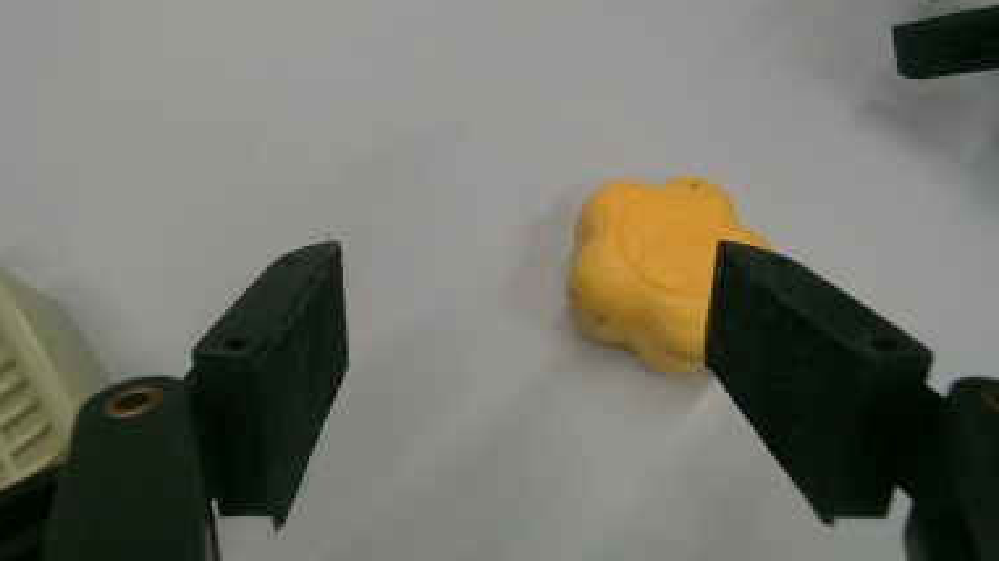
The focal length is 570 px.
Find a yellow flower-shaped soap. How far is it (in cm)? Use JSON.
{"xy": [654, 226], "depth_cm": 17.4}
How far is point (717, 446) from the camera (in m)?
0.17
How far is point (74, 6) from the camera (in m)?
0.29
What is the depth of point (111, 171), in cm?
23.0
